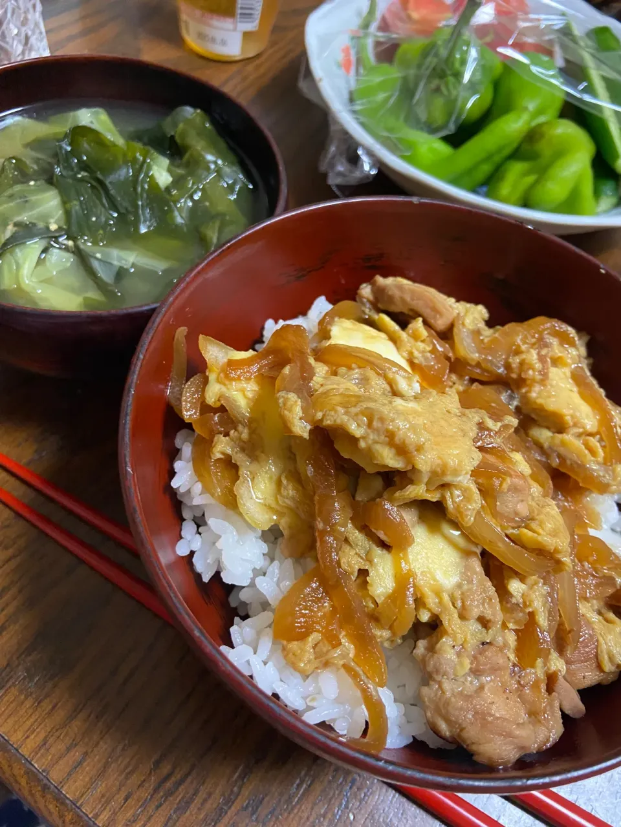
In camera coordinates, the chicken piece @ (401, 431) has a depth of 18.3 cm.
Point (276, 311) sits 26.4 cm from the camera.
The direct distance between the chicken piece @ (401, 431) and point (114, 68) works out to 19.1 cm.
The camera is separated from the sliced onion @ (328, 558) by 20.1 cm.
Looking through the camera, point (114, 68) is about 29.5 cm away.
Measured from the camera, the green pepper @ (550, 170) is 31.2 cm away.
